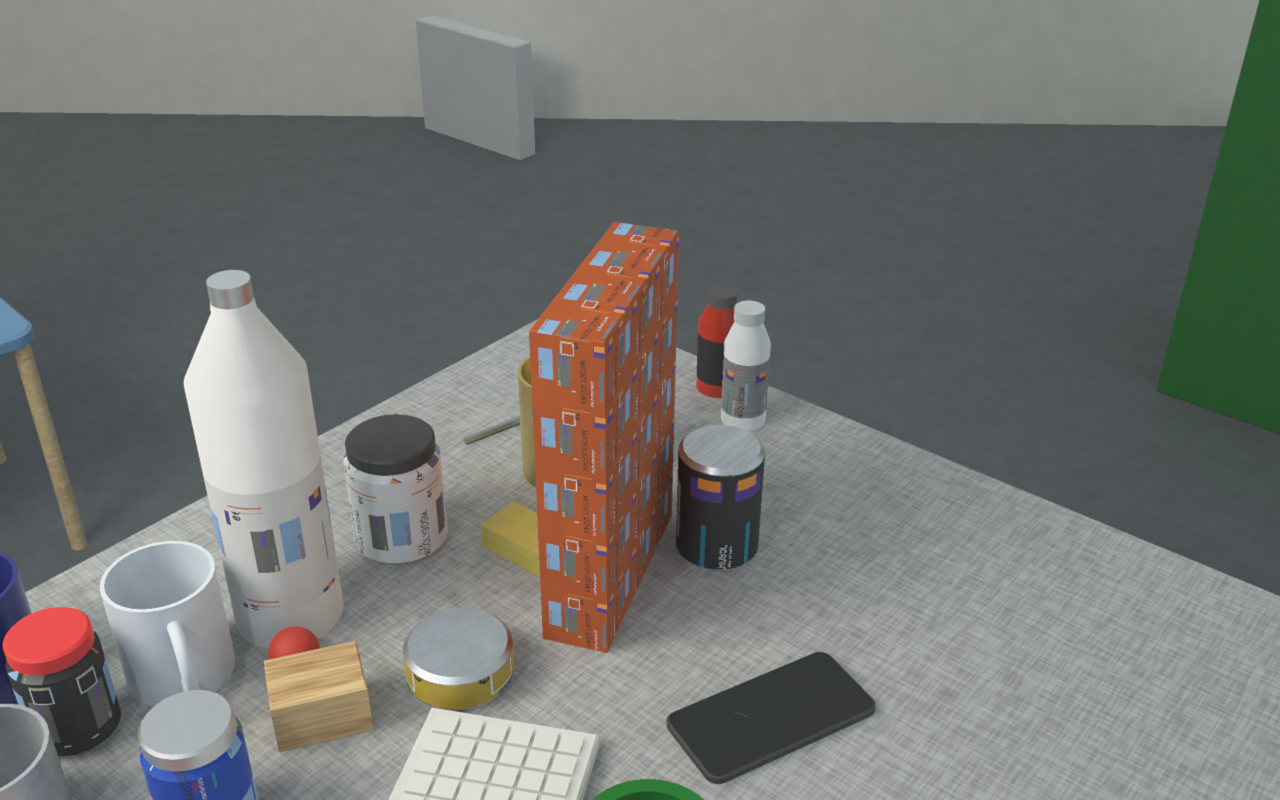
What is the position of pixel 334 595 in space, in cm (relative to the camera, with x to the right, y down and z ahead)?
(-25.0, 16.0, 104.2)

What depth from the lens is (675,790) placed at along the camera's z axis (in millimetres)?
849

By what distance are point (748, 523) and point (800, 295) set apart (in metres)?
2.202

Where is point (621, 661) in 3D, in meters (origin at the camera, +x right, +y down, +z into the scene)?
(-0.015, 0.209, 1.019)

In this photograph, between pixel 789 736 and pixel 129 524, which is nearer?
pixel 789 736

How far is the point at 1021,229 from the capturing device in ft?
11.766

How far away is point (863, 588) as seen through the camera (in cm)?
109.6

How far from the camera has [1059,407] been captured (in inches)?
110.26

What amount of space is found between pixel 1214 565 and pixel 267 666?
1938 millimetres

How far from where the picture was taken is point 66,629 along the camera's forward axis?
2.970 feet

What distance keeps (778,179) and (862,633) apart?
2.970m

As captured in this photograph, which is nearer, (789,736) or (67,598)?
(789,736)

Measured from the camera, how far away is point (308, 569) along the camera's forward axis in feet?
3.286

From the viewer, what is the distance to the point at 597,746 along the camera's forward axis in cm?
93.4

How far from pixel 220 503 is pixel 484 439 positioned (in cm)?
36.5

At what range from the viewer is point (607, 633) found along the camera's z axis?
101.6cm

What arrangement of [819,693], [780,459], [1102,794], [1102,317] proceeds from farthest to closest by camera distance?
[1102,317] → [780,459] → [819,693] → [1102,794]

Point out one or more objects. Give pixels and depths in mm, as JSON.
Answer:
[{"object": "mug", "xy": [174, 631], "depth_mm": 923}]
